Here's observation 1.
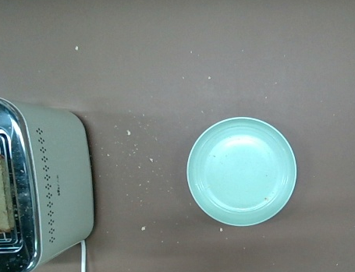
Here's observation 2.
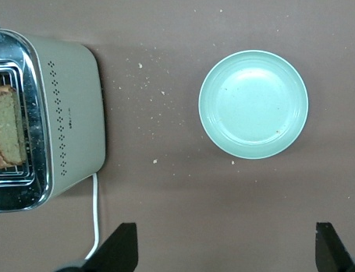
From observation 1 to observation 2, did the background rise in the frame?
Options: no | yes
yes
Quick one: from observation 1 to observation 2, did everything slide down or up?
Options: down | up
up
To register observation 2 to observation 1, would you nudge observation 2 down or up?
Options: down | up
down
